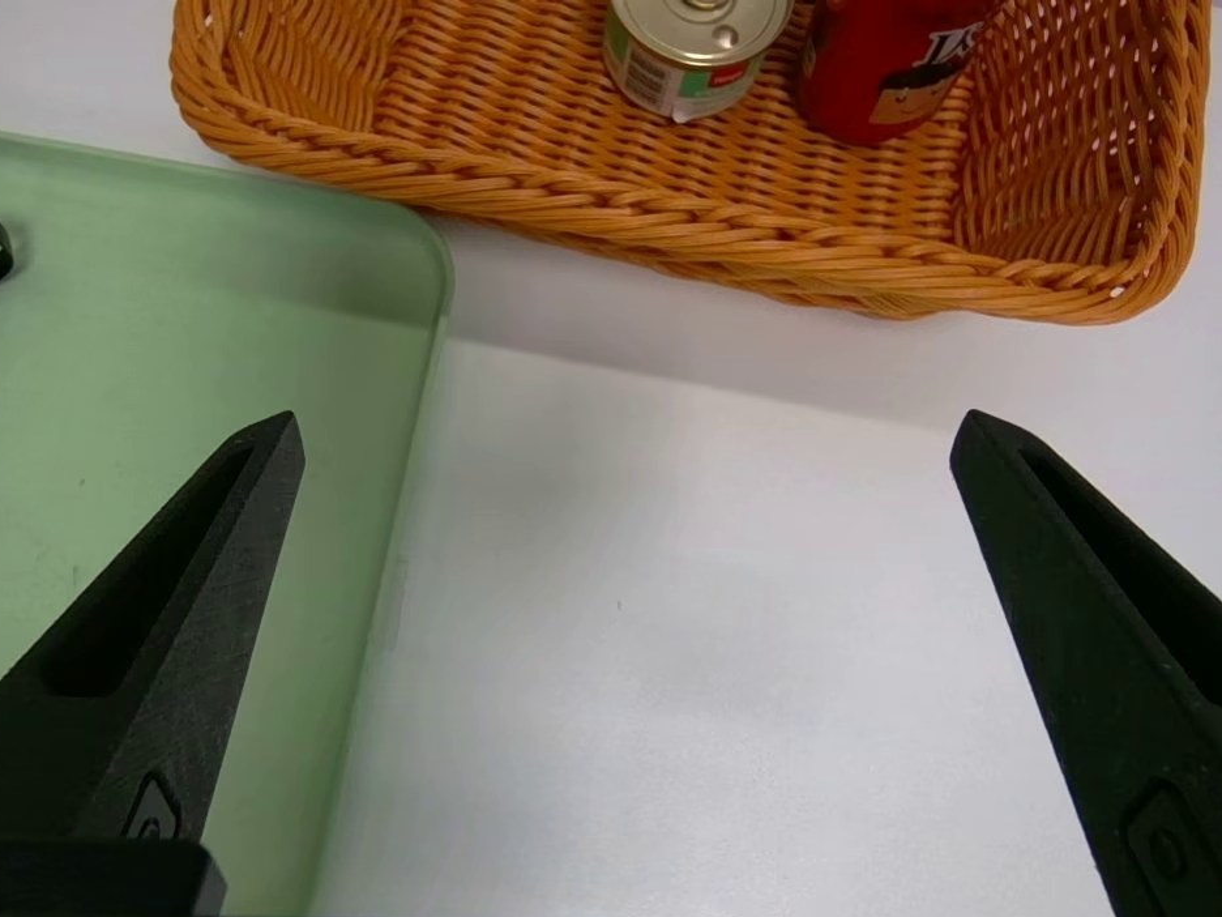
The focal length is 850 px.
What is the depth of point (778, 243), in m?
0.232
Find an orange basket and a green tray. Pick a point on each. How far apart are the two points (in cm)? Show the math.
Orange basket: pixel (443, 106), depth ≈ 32.3 cm
Green tray: pixel (222, 295), depth ≈ 31.5 cm
Gap across the image ≈ 11.0 cm
Depth gap = 32.3 - 31.5 = 0.8 cm
Straight-line distance = sqrt(gap across the image^2 + depth gap^2) = sqrt(11.0^2 + 0.8^2) = 11.0 cm
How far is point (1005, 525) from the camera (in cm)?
10.3
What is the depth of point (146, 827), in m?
0.072
